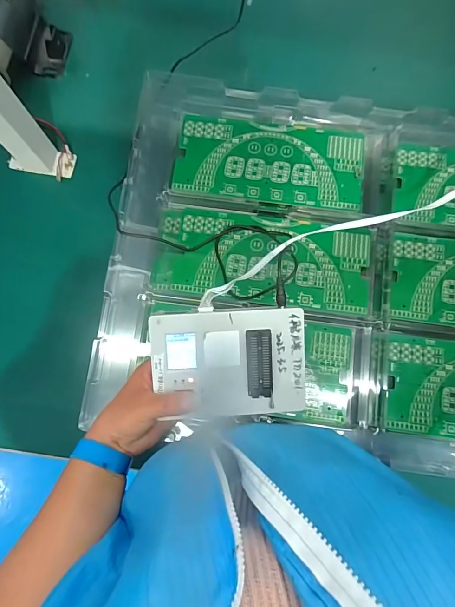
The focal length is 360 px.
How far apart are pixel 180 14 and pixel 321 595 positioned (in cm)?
76.6

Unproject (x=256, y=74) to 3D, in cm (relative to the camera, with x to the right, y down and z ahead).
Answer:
(4.7, -37.4, 59.0)

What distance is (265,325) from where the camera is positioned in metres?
0.358

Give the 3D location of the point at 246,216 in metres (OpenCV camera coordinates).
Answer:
(0.025, -0.111, 0.464)

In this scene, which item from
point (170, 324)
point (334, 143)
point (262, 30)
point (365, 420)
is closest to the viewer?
point (170, 324)

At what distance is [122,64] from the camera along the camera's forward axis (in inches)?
23.80

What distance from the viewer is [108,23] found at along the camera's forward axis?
0.608 m

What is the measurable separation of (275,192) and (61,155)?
338 millimetres

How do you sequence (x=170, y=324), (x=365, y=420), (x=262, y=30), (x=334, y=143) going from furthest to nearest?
1. (x=262, y=30)
2. (x=334, y=143)
3. (x=365, y=420)
4. (x=170, y=324)

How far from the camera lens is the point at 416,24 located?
562 mm

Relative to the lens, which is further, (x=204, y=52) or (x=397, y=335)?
(x=204, y=52)

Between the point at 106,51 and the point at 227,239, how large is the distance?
421 millimetres

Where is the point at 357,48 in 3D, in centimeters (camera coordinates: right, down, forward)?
(20.6, -40.3, 57.2)

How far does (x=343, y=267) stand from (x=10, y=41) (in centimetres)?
58.3

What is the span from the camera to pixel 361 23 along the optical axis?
1.821 feet

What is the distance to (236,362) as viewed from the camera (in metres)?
0.359

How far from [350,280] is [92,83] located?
52.5cm

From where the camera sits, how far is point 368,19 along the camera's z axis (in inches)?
21.78

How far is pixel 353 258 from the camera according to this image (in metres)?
0.452

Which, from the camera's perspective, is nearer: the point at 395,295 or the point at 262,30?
the point at 395,295

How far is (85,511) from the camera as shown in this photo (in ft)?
1.069

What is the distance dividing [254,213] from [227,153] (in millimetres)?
87
